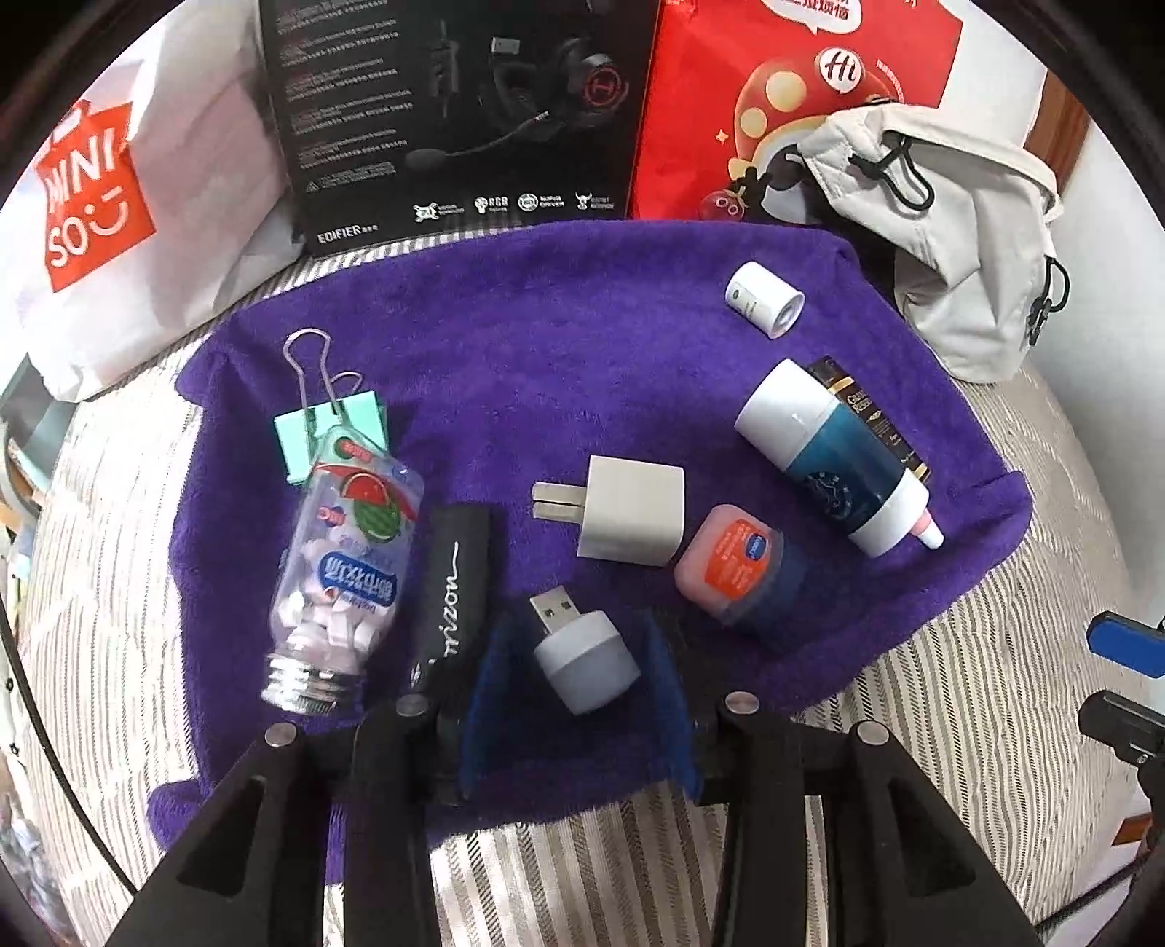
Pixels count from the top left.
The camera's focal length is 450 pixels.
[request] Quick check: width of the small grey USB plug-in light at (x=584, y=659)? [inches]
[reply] 0.9 in
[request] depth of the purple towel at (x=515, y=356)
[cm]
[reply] 18.0 cm
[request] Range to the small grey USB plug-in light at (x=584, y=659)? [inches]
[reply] 4.2 in
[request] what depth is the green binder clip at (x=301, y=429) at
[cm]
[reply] 13.8 cm
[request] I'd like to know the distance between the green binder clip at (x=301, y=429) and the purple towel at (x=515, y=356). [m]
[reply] 0.092 m
